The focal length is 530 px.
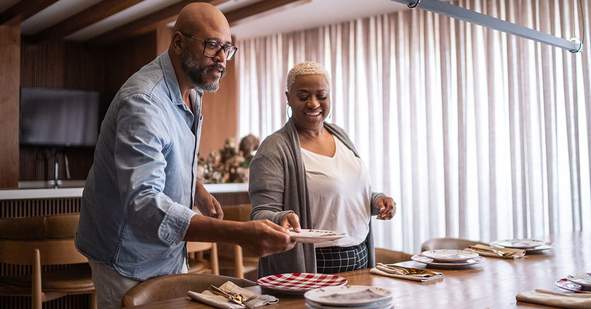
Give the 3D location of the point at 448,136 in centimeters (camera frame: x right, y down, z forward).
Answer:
(139, -16, 484)

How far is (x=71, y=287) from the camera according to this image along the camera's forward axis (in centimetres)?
263

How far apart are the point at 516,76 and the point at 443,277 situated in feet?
10.6

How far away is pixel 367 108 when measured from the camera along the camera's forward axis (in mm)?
5542

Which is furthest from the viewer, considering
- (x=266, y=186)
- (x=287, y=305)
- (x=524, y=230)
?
(x=524, y=230)

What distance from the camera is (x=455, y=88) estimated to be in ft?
15.9

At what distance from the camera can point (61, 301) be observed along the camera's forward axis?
361 cm

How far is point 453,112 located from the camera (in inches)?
192

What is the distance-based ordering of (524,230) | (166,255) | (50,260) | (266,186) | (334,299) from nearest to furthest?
(334,299), (166,255), (266,186), (50,260), (524,230)

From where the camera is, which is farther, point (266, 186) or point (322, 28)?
point (322, 28)

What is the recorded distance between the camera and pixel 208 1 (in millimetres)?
4518

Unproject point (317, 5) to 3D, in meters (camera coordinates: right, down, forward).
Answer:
(0.20, -1.41, 5.02)

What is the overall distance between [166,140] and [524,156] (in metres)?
3.69

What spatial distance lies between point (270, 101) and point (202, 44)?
475cm

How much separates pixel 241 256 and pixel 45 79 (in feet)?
13.4

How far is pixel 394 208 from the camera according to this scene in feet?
6.71

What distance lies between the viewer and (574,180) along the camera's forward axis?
4093 mm

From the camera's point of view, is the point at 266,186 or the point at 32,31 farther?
the point at 32,31

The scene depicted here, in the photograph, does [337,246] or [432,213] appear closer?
[337,246]

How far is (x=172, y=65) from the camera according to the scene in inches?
64.8

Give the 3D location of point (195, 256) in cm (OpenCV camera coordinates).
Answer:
(-67, 68, 357)

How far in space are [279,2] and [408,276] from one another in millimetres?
3494

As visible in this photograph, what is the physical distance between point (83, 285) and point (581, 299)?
7.26 feet
